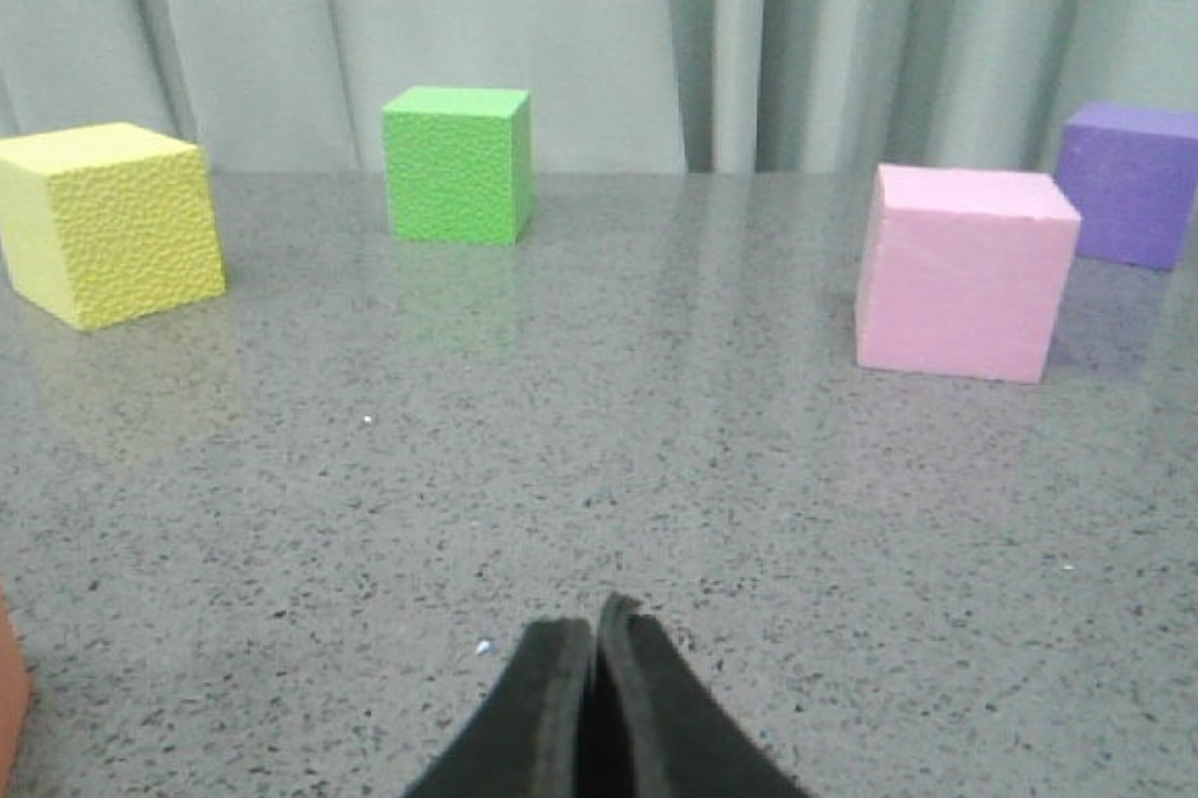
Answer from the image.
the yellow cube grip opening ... 8.5 cm
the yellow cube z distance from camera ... 37.5 cm
